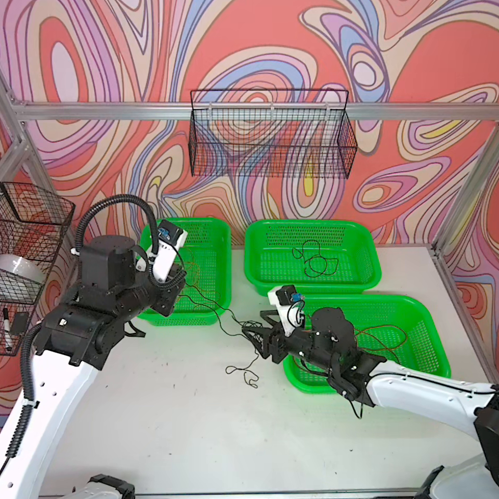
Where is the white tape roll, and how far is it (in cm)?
(9, 273), 70.6 cm
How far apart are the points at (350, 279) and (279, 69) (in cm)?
60.8
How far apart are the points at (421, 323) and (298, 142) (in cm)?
57.2
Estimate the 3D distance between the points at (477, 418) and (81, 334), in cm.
48.3
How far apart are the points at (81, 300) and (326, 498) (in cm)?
63.6
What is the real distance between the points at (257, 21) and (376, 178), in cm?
52.7
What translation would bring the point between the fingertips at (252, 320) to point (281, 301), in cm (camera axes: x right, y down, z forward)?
5.2, -4.6, -10.0
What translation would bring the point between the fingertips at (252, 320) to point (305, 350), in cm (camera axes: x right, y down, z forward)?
9.8, 4.5, -9.7
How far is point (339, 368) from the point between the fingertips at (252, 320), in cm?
22.5
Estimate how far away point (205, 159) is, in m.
1.059
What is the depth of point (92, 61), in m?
0.859
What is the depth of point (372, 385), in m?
0.603
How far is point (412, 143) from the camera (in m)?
1.033
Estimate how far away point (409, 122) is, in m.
0.987
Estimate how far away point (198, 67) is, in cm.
87.8
